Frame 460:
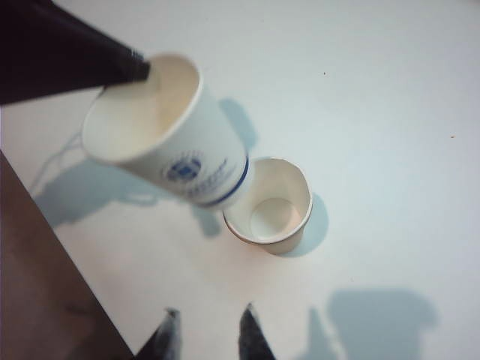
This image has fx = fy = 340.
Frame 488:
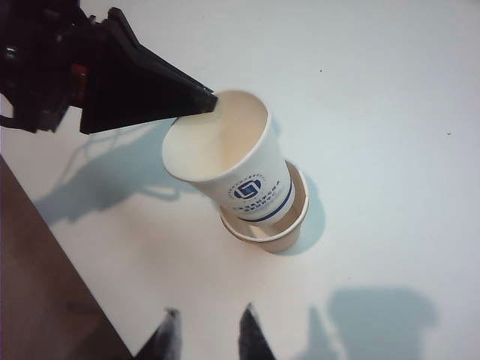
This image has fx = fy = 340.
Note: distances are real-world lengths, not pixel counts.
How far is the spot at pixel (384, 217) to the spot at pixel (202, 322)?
8.4 inches

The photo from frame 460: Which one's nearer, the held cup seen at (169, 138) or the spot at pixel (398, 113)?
The held cup seen at (169, 138)

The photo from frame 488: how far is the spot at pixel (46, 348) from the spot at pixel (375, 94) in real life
49.7 inches

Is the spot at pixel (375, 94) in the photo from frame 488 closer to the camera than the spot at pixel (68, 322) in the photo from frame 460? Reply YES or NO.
YES

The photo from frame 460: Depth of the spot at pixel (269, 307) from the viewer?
13.2 inches

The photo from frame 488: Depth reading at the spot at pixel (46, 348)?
44.1 inches

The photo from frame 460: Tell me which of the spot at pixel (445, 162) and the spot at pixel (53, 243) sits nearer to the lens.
The spot at pixel (445, 162)

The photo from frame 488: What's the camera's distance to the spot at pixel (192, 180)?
7.9 inches

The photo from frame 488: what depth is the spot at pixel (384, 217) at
13.8 inches

